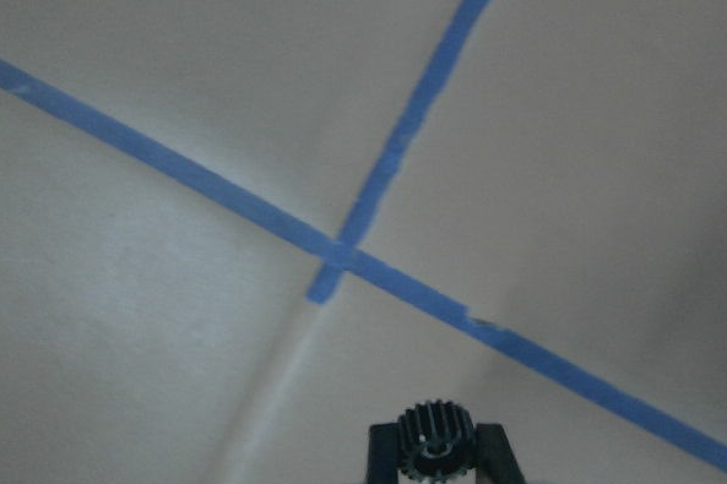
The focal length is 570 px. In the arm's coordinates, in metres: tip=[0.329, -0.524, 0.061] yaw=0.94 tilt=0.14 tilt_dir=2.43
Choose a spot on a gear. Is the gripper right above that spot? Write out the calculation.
Gear: pixel (435, 429)
Spot straight below the gripper: (435, 460)
Offset right in the image ≈ -0.001 m
Offset up in the image ≈ 0.013 m
Image right, in the arm's axes = (cos(yaw), sin(yaw)) = (cos(0.94), sin(0.94)) = (0.590, 0.808)
Image up, in the arm's axes = (-sin(yaw), cos(yaw)) = (-0.808, 0.590)
Move = offset right * image right + offset up * image up = -0.001 * (0.590, 0.808) + 0.013 * (-0.808, 0.590) = (-0.011, 0.007) m
Target = tip + move = (0.329, -0.524) + (-0.011, 0.007) = (0.318, -0.517) m
Length of the move = sqrt((-0.011)^2 + 0.007^2) = 0.013 m
Lined up (within 0.02 m)? 0.013 < 0.02, so yes
